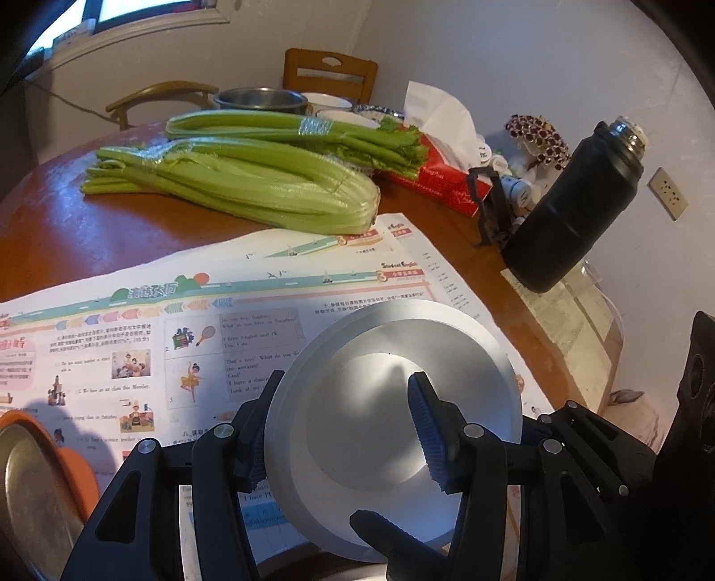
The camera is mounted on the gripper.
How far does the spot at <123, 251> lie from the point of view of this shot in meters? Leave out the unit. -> 0.194
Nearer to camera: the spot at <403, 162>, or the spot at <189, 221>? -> spot at <189, 221>
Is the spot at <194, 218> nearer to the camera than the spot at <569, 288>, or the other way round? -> spot at <194, 218>
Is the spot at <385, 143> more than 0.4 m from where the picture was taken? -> no
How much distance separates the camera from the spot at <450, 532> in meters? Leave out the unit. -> 0.078
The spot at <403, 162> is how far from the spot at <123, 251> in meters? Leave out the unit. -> 0.308
